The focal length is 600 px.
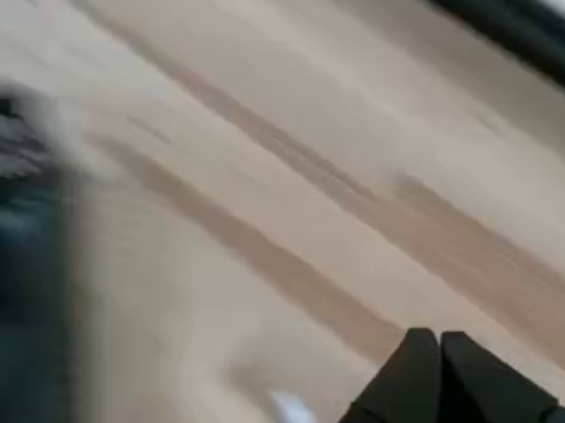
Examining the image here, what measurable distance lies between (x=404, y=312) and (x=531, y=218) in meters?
0.066

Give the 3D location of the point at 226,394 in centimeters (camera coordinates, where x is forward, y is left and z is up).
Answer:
(24.4, 2.2, -7.5)

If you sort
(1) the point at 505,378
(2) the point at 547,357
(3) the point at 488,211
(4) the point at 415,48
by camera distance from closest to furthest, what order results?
(1) the point at 505,378 → (2) the point at 547,357 → (3) the point at 488,211 → (4) the point at 415,48

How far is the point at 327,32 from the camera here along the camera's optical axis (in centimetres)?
27.7

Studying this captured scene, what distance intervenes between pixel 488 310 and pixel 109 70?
20.3 centimetres

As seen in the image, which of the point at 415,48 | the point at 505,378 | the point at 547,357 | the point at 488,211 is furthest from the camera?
the point at 415,48

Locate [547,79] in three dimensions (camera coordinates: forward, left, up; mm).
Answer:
(247, -115, 58)

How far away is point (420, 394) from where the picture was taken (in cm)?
7.3

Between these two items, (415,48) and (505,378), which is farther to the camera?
(415,48)

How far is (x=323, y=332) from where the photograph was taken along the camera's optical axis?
242 millimetres

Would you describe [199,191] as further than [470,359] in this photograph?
Yes

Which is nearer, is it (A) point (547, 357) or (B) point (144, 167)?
(A) point (547, 357)

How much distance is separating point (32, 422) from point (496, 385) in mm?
235

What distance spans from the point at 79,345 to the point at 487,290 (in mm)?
172

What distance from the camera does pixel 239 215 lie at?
26.3cm

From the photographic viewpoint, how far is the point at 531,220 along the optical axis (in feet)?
0.768

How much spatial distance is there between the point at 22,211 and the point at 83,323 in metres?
0.059

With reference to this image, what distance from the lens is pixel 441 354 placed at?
8.7 centimetres

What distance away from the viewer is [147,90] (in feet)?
0.946

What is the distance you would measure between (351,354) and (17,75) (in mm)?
203

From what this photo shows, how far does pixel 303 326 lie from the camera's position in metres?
0.244

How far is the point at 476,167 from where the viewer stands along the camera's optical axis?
245 millimetres

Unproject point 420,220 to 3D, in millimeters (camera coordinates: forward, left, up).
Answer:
(245, -58, -4)
